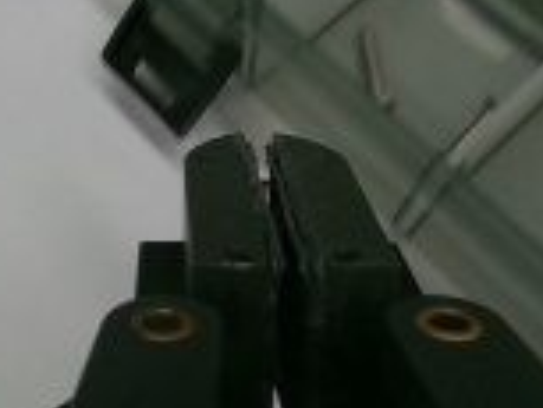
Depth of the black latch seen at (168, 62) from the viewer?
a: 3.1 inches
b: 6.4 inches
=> b
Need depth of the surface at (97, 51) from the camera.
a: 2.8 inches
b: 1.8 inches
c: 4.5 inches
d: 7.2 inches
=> d
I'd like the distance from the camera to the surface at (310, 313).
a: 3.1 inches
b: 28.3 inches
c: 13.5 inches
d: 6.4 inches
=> a
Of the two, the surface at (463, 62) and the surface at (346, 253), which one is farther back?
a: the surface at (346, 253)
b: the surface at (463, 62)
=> b
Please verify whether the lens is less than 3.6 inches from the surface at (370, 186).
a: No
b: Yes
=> a
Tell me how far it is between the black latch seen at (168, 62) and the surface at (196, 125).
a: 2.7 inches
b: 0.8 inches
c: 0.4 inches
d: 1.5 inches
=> b
